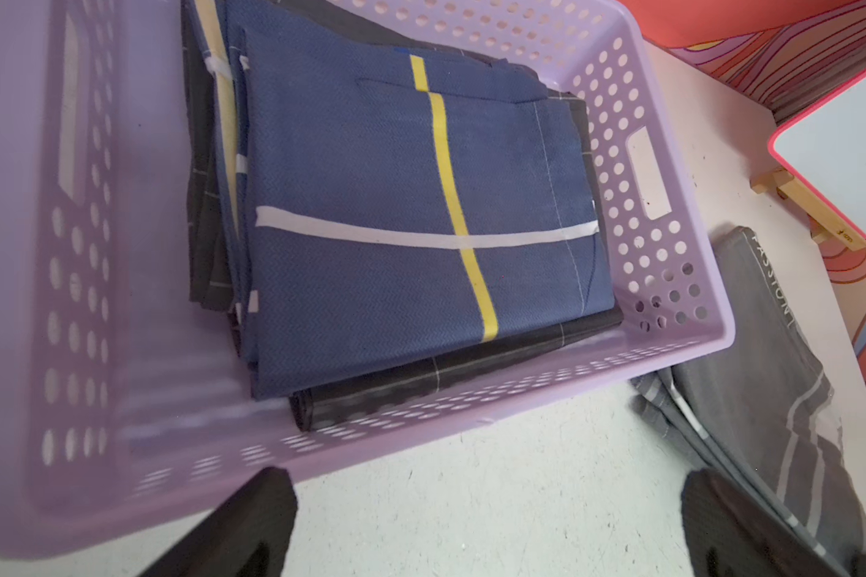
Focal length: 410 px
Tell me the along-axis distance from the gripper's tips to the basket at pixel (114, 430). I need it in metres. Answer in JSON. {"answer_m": 0.051}
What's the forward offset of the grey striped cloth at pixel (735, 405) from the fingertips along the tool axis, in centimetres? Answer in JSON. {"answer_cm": 20.5}
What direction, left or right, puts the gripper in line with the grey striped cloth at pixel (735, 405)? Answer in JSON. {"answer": "right"}
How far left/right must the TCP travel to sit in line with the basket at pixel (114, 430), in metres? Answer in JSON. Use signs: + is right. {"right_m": -0.142}
